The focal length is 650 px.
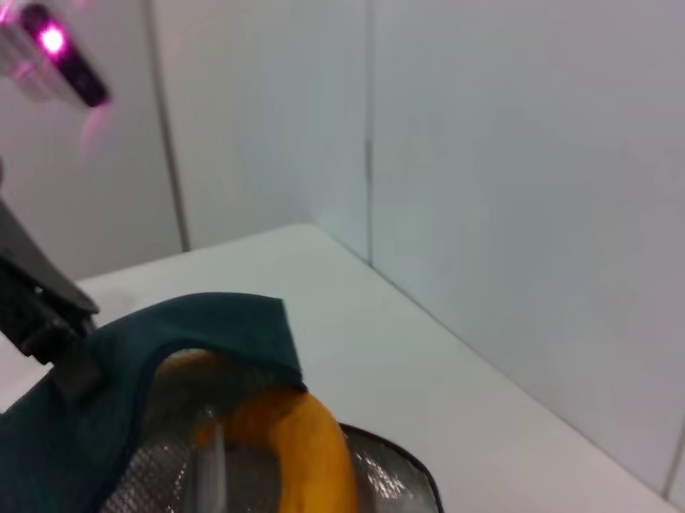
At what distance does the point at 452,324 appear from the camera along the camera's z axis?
2.029 ft

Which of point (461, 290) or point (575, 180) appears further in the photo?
point (461, 290)

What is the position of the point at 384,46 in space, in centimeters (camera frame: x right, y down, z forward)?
(3.1, -19.1, 58.5)

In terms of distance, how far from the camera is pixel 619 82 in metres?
0.396

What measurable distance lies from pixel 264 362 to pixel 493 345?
0.294m

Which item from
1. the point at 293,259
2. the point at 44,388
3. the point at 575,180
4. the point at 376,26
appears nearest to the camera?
the point at 44,388

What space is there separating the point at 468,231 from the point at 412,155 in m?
0.092

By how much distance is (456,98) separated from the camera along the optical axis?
1.716 ft

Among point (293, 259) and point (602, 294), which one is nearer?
point (602, 294)

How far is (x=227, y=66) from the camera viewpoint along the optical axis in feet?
3.055

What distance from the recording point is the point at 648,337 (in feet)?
1.421

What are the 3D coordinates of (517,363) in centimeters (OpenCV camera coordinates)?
(14.2, 8.9, 55.3)

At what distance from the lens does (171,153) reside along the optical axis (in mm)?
1365

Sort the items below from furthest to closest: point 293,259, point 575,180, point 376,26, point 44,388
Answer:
point 293,259, point 376,26, point 575,180, point 44,388

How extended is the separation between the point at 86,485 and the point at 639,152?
0.353m

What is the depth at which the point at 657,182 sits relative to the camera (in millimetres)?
394

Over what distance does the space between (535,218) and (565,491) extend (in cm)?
19.8

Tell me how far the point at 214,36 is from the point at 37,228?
0.730 metres

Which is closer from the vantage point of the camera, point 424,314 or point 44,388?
point 44,388

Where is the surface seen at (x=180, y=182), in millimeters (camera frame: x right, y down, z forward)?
(-347, -157, 1333)

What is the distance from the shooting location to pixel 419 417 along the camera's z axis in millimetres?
531

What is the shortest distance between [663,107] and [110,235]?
1.327 meters

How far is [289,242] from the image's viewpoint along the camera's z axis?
77.6 centimetres
